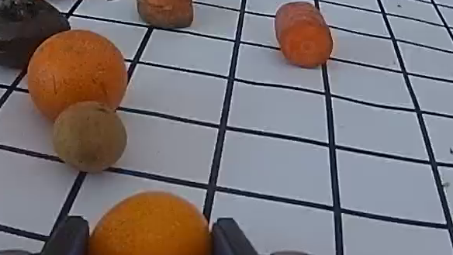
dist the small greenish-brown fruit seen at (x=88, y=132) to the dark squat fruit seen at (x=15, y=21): 9 cm.
